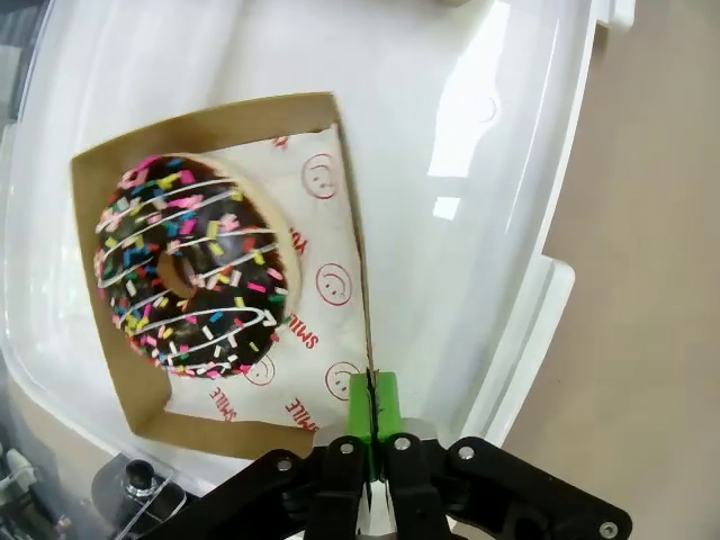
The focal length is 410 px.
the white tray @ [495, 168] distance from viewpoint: 6 in
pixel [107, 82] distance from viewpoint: 7 in
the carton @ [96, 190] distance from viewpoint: 6 in
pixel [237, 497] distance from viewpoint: 3 in
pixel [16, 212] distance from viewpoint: 7 in
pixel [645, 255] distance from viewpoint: 6 in
